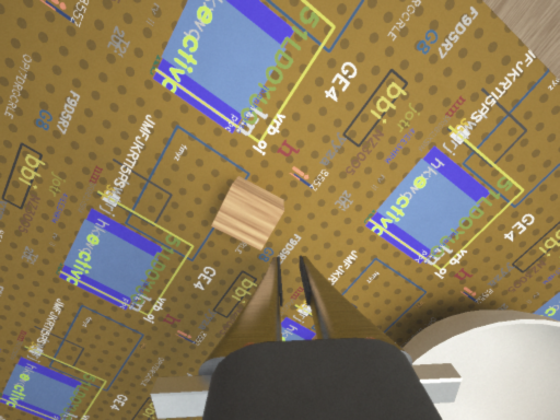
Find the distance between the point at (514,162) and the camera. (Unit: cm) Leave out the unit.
16.5

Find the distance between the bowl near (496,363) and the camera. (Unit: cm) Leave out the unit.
21.7

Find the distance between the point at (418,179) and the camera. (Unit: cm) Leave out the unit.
16.9

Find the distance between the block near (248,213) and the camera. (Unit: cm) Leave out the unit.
15.1

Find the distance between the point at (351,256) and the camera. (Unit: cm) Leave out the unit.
18.7

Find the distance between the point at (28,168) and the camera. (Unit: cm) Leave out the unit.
16.5

